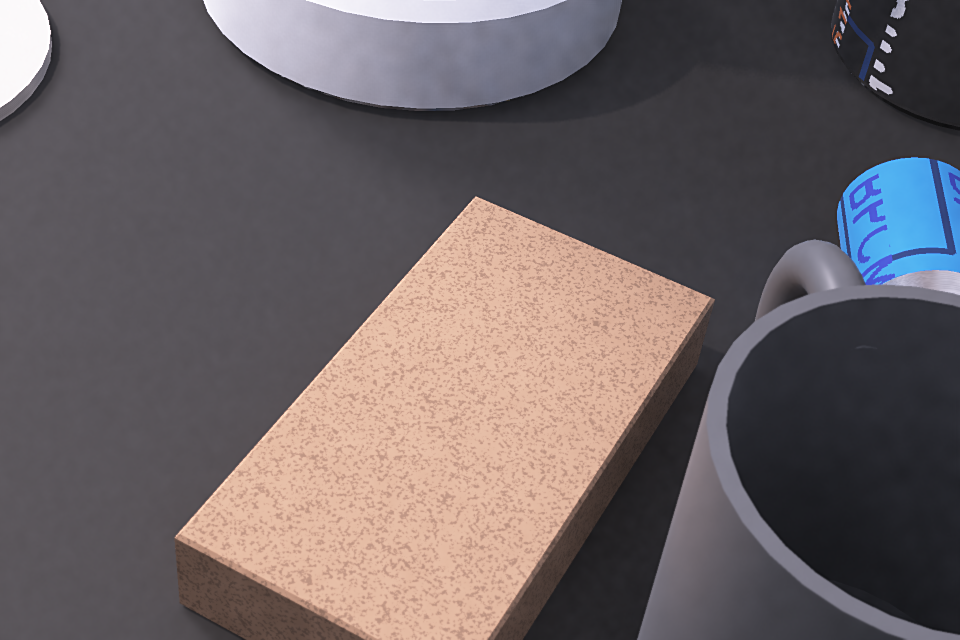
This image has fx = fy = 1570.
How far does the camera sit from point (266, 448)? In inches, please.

12.0 in

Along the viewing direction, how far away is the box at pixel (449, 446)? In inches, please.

12.1 in

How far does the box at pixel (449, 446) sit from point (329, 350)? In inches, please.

2.2 in

